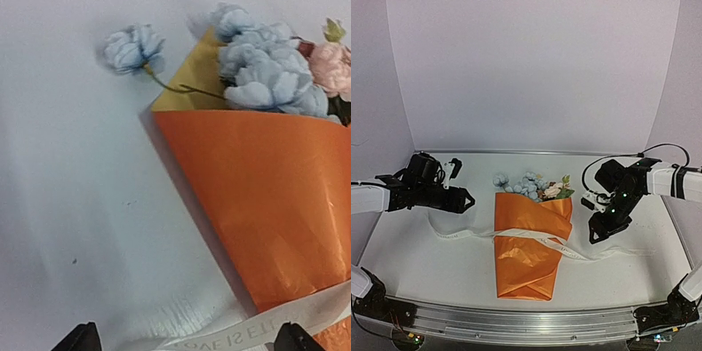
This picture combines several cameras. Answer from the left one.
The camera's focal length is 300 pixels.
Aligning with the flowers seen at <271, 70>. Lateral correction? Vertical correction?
Right: 2.3 inches; up: 2.9 inches
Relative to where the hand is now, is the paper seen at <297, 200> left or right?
Right
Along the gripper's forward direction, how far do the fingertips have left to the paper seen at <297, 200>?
4.8 inches
